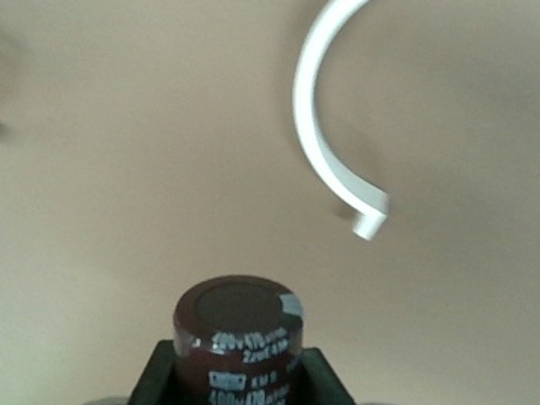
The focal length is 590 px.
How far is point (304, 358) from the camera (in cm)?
14.9
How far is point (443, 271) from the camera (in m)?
0.412
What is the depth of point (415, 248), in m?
0.406
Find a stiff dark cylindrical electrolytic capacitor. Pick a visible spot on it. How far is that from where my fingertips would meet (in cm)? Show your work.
Where the fingertips would meet: pixel (241, 394), depth ≈ 16.4 cm
Stiff dark cylindrical electrolytic capacitor: pixel (238, 325), depth ≈ 12.6 cm
Forward = object depth − fingertip depth = 12.6 − 16.4 = -3.8 cm
Right of the fingertips ≈ 0.2 cm
Down from the fingertips ≈ -2.9 cm
Distance = √(forward² + right² + down²) = √((-3.8)² + 0.2² + (-2.9)²) = 4.8 cm
